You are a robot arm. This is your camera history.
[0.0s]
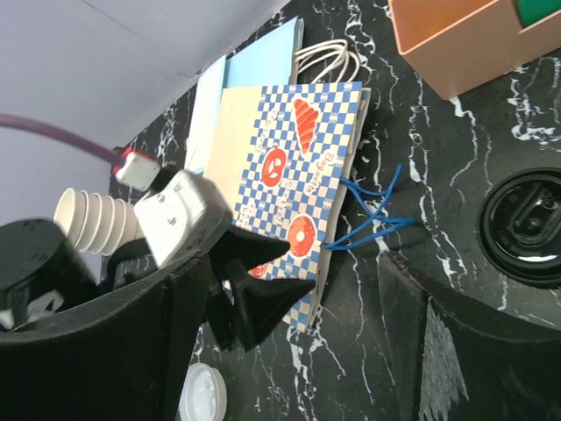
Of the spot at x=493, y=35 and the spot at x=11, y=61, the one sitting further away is the spot at x=11, y=61.
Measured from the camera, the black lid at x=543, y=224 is 258 mm away.
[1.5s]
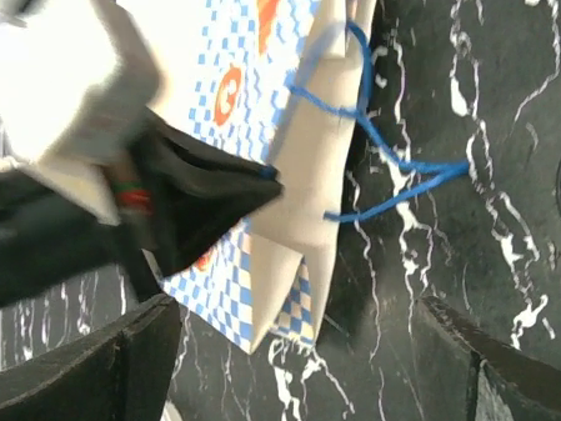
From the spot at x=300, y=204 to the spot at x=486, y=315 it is 148 mm.
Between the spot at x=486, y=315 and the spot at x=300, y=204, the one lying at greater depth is the spot at x=300, y=204.
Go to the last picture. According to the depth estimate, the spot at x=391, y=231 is 356 mm from the camera.
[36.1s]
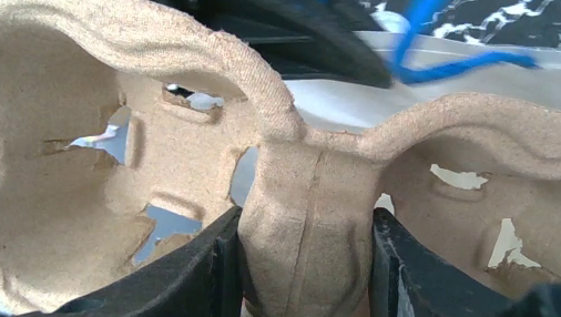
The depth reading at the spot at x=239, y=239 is 127 mm.
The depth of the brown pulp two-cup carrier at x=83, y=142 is 174 mm.
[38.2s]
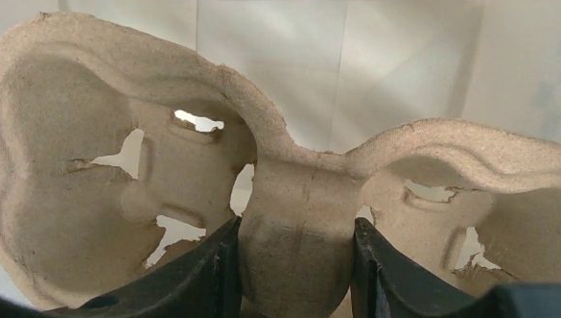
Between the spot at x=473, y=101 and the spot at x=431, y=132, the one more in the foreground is the spot at x=431, y=132.
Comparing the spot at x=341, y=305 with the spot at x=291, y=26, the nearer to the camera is the spot at x=341, y=305.
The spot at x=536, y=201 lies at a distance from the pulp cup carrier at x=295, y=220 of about 84 mm.
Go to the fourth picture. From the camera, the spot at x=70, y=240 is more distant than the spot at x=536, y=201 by 23 mm.
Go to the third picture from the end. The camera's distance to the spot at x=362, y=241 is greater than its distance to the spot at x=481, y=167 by 56 mm.
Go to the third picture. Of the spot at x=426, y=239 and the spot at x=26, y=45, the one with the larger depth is the spot at x=426, y=239.
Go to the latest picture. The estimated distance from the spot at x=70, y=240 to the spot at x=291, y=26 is 189 mm.
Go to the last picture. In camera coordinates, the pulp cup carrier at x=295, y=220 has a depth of 117 mm.
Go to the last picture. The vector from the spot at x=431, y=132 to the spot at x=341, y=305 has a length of 62 mm.
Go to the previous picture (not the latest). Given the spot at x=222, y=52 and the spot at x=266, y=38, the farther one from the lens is the spot at x=266, y=38.
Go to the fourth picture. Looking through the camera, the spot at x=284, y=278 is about 121 mm away.
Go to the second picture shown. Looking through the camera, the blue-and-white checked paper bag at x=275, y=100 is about 386 mm away.
